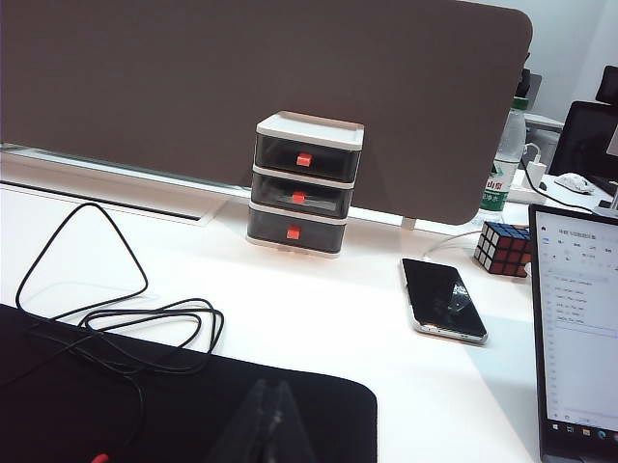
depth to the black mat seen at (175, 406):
0.32 meters
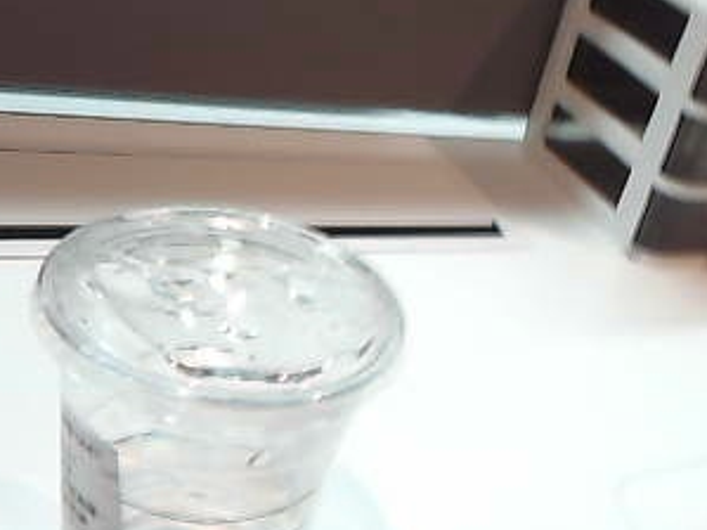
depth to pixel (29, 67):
0.62 meters
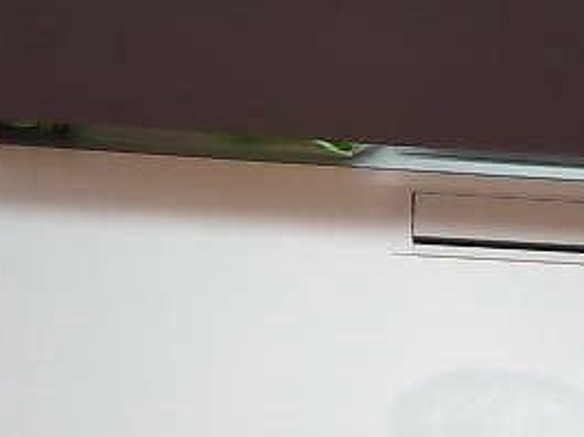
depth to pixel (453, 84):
0.71 meters
